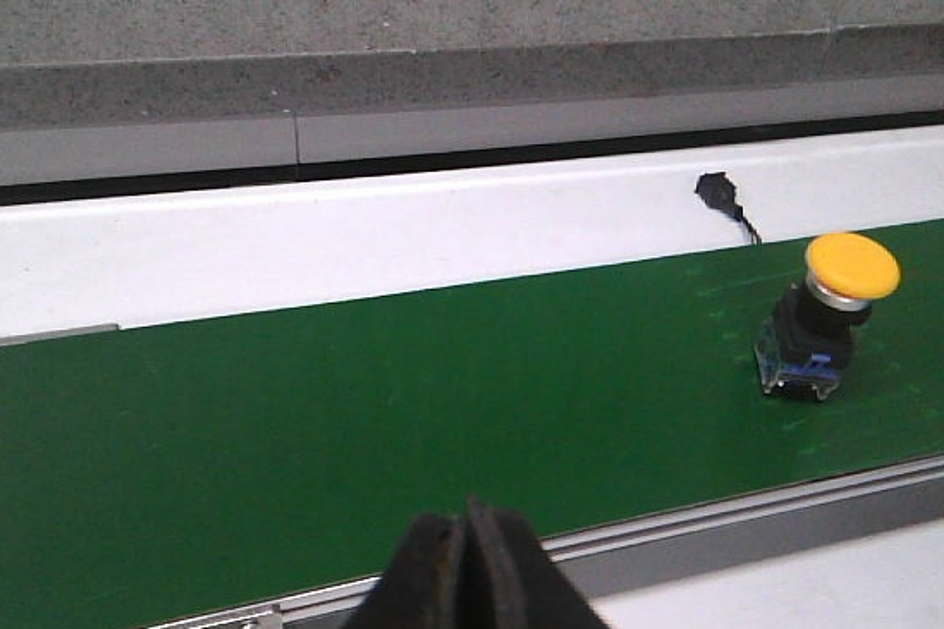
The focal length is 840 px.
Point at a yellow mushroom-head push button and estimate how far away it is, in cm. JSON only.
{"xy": [805, 344], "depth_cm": 36.8}
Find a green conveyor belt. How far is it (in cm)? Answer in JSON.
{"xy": [136, 476], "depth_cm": 34.4}
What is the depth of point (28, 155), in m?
0.52
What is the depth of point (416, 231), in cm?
55.8
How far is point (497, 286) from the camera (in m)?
0.43
